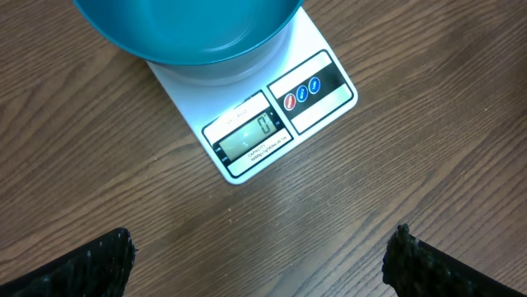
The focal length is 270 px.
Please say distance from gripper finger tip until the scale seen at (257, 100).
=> around 17.2 centimeters
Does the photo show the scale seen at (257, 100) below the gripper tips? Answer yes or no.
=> no
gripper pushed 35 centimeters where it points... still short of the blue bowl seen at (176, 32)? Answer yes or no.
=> no
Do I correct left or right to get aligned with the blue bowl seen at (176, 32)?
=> left
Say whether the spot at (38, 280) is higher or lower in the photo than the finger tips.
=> lower
